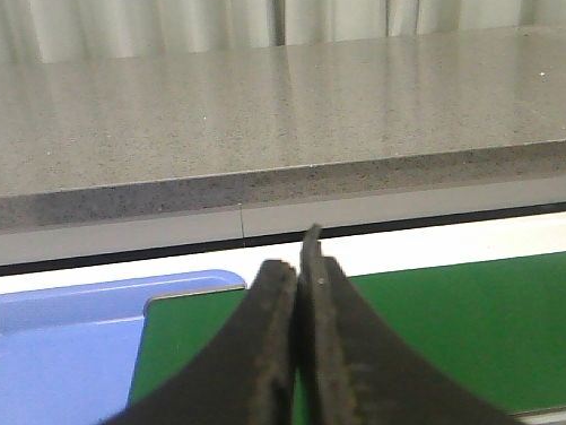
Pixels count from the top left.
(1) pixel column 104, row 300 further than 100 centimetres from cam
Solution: No.
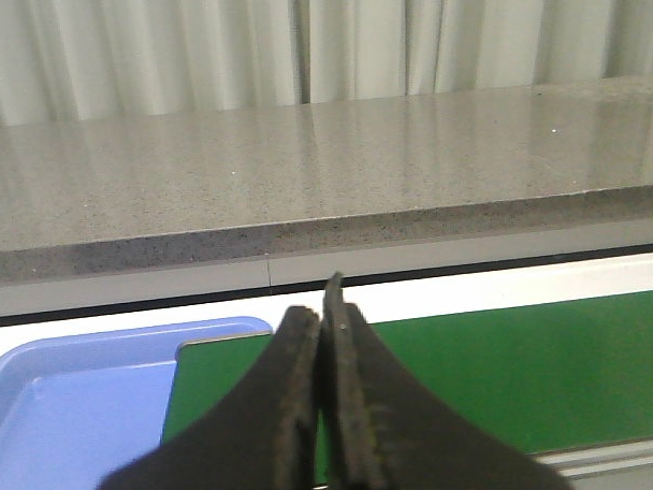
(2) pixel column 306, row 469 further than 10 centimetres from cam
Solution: No.
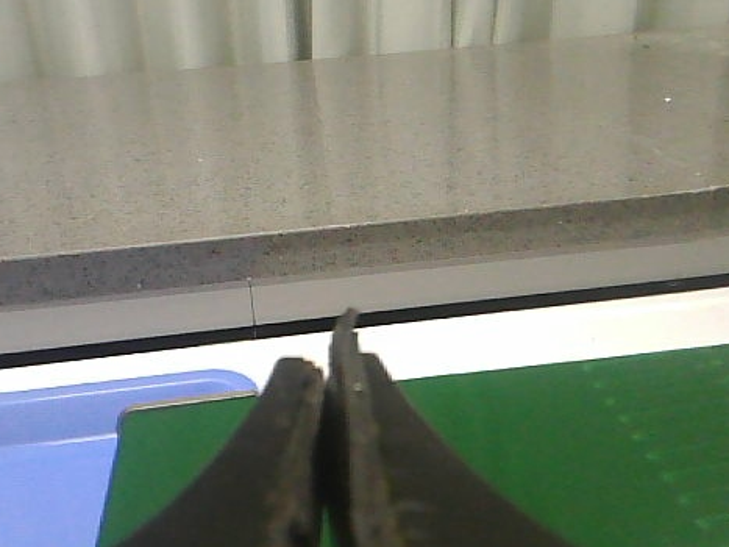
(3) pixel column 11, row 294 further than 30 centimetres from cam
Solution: Yes.
